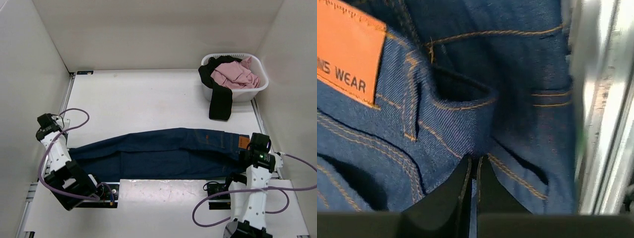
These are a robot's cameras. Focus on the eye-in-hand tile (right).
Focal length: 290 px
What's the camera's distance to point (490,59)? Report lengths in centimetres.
Looking through the camera, point (490,59) is about 19 cm away.

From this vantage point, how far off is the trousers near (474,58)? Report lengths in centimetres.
The estimated depth of the trousers near (474,58) from the camera is 20 cm.

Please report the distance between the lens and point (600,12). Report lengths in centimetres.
Seen from the camera, point (600,12) lies at a depth of 17 cm.

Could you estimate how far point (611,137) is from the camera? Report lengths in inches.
The camera sees point (611,137) at a depth of 8 in.

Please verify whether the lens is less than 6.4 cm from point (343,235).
yes

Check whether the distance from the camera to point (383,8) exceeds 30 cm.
no

